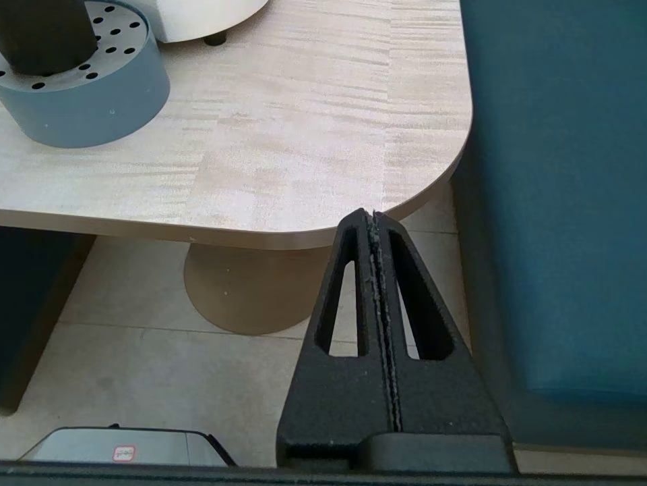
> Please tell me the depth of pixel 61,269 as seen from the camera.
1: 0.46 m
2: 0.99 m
2
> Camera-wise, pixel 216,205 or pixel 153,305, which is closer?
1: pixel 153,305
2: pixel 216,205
2
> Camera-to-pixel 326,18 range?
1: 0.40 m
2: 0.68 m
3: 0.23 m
1
